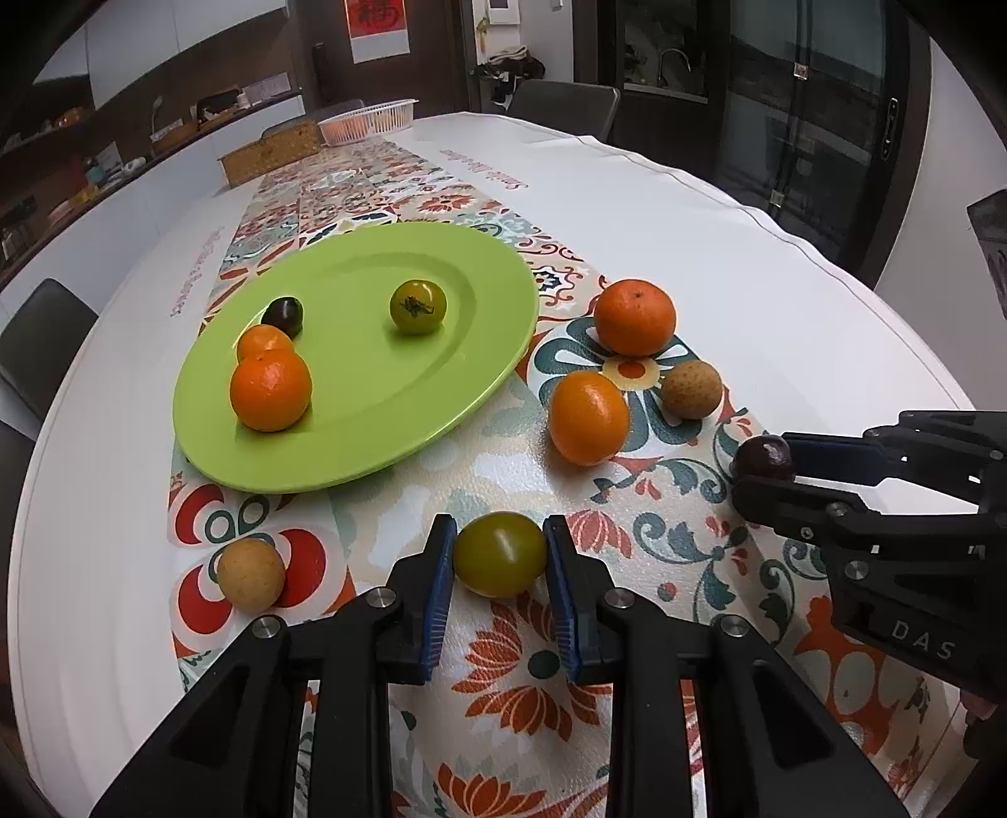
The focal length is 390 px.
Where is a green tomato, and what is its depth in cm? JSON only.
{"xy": [417, 307], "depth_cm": 17.9}
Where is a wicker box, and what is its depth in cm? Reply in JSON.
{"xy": [272, 151], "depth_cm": 64.3}
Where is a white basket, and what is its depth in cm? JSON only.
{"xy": [369, 120], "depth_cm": 65.9}
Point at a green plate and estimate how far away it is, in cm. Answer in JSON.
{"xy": [353, 416], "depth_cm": 16.4}
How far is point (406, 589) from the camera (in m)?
0.083
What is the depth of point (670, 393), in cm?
15.5
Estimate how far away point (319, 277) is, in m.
0.241
